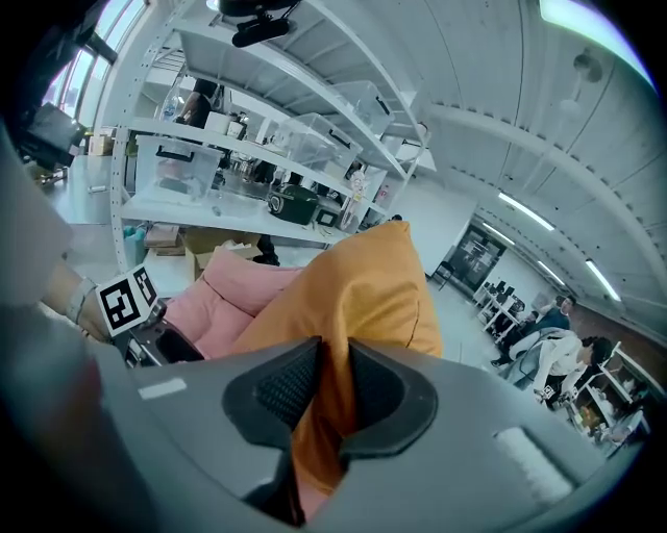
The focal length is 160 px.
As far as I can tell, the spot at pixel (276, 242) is 1.69m from the camera.
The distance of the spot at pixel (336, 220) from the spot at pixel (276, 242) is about 0.69m.
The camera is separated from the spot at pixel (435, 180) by 4.36m.
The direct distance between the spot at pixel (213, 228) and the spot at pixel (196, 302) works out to 0.50m.
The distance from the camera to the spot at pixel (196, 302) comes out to 0.49m.
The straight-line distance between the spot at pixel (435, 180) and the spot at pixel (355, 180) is 4.95m.
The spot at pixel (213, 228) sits 0.79m from the camera.
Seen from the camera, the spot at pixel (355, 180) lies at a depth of 1.12m.
